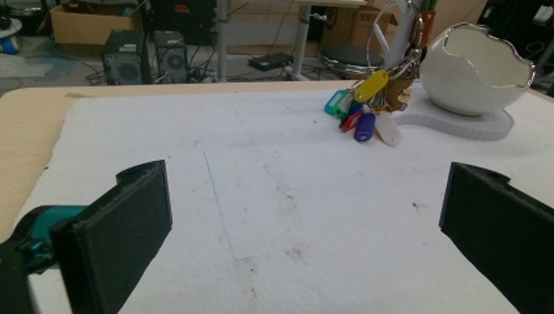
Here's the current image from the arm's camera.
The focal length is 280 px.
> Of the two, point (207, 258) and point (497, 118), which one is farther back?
point (497, 118)
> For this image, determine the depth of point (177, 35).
161.6cm
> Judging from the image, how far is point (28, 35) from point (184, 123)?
288.0cm
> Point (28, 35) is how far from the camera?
227.0cm
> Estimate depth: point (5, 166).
26.0cm
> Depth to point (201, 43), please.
257.7cm
